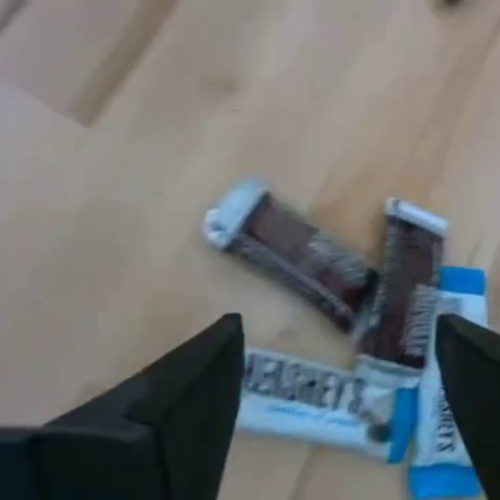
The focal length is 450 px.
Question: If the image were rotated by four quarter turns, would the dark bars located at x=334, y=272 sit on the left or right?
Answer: Right.

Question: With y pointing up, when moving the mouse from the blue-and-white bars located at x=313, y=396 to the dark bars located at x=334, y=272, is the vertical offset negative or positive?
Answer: Positive.

